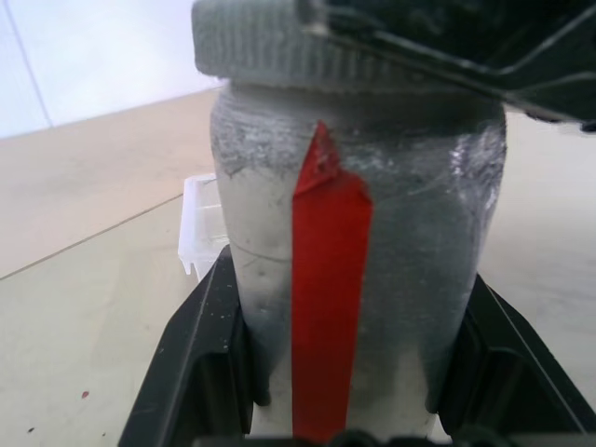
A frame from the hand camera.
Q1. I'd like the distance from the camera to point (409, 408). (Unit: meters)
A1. I'd say 0.067 meters.

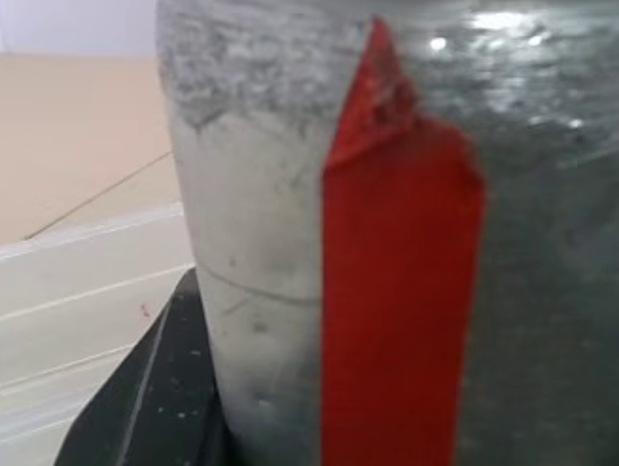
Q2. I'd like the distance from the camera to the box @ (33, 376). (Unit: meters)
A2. I'd say 0.248 meters.

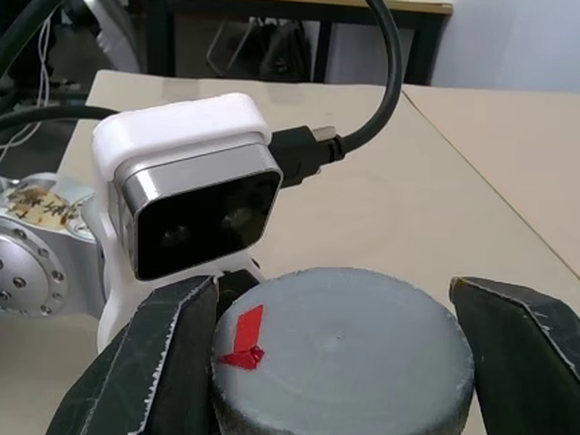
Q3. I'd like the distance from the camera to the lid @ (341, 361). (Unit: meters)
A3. I'd say 0.087 meters.

